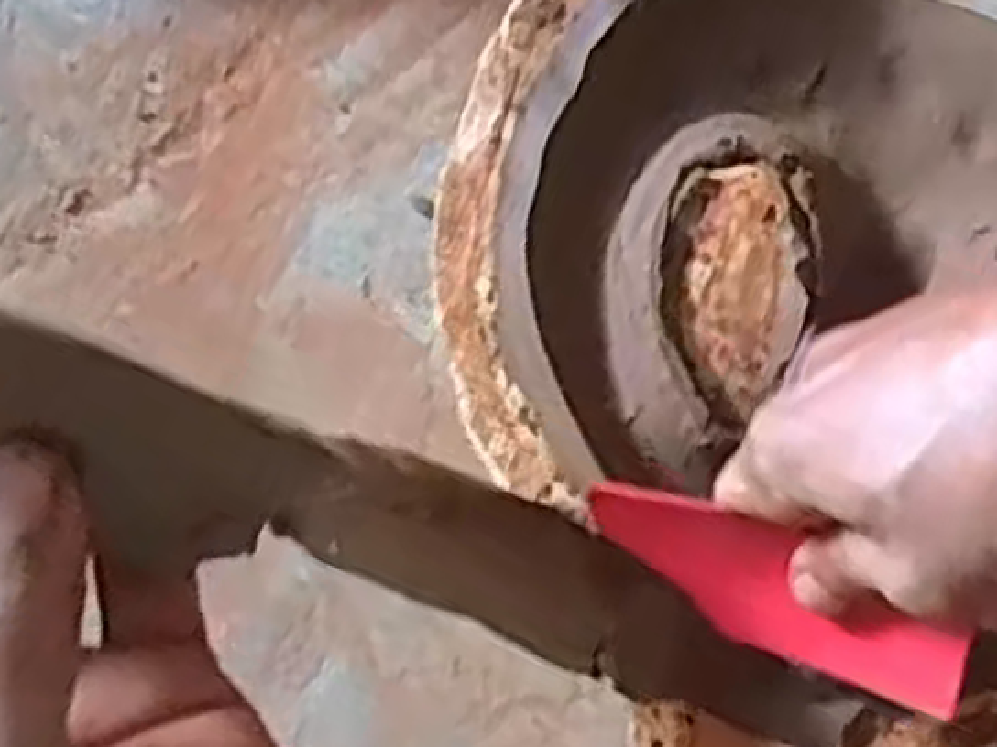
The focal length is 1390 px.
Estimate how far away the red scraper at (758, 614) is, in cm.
39.2
